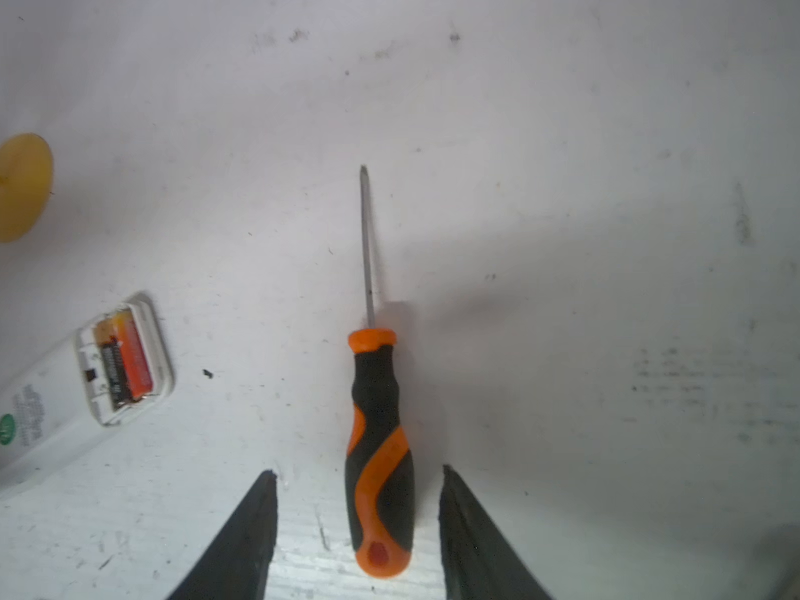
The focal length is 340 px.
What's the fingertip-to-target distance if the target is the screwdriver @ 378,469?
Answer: About 2.6 centimeters
